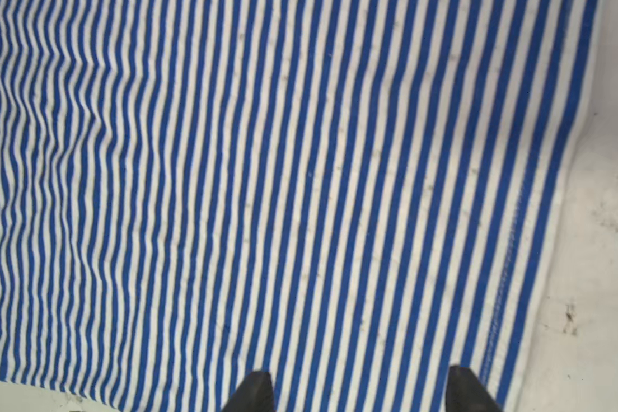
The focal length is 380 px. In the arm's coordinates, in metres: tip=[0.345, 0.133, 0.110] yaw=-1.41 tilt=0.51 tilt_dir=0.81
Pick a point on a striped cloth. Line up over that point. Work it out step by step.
Striped cloth: at (236, 70)
Going straight down, the gripper lands at: (414, 271)
Error right in the image ≈ -0.096 m
Error up in the image ≈ 0.096 m
Image right, in the arm's axes = (cos(yaw), sin(yaw)) = (cos(-1.41), sin(-1.41)) = (0.160, -0.987)
Image up, in the arm's axes = (-sin(yaw), cos(yaw)) = (0.987, 0.160)
Move = error right * image right + error up * image up = -0.096 * (0.160, -0.987) + 0.096 * (0.987, 0.160) = (0.079, 0.110) m
New position = tip + move = (0.345, 0.133) + (0.079, 0.110) = (0.424, 0.243) m
Distance to move = sqrt(0.079^2 + 0.110^2) = 0.135 m
Lined up already (within 0.02 m)? 0.135 >= 0.02, so no
